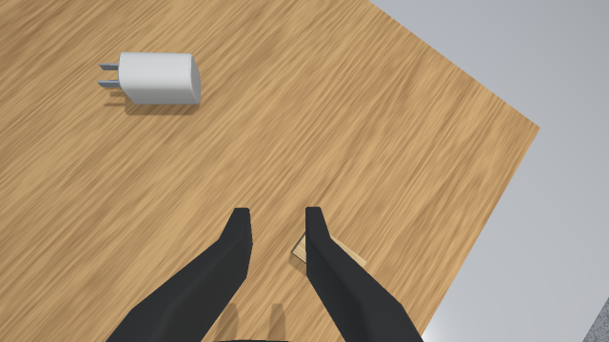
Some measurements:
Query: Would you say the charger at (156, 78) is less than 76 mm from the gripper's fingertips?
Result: No.
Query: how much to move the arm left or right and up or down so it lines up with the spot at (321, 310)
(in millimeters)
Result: 22 mm to the right, then 112 mm down.
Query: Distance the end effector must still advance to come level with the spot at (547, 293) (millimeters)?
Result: Around 73 mm.
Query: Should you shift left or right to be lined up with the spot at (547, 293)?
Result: Right.
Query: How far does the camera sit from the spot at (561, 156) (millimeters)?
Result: Around 269 mm.
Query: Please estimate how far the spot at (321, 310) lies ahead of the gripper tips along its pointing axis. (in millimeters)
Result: Around 55 mm.
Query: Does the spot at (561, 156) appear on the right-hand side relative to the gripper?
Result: Yes.
